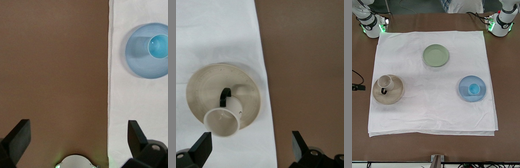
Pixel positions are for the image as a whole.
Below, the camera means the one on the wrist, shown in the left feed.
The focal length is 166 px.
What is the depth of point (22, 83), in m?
0.652
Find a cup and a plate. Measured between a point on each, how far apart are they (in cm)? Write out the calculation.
Cup: at (160, 46), depth ≈ 57.1 cm
Plate: at (136, 54), depth ≈ 59.9 cm
Difference across the image ≈ 7.9 cm
Depth difference = 59.9 − 57.1 = 2.8 cm
Distance = √(difference across the image² + depth difference²) = √(7.9² + 2.8²) = 8.4 cm
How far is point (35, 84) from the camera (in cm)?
65.0
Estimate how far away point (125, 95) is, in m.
0.639
